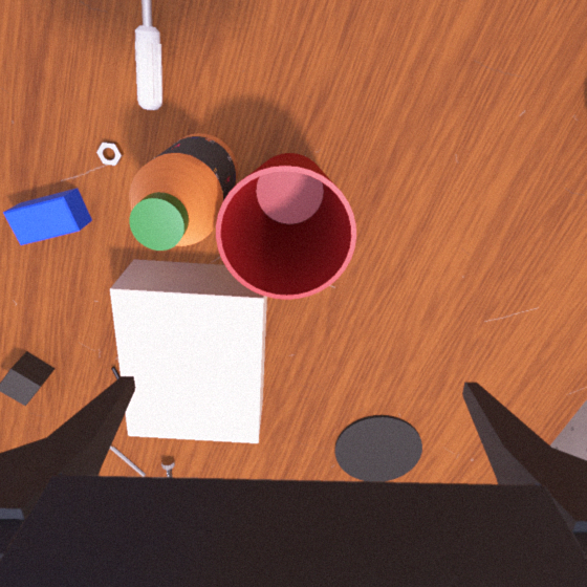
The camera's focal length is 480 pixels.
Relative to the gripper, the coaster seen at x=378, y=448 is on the right.
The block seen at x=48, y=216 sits 33.8 cm from the gripper's fingertips.
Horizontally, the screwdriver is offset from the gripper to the left.
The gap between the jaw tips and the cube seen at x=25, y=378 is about 42.2 cm.
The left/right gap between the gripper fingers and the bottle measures 6.9 cm to the left.
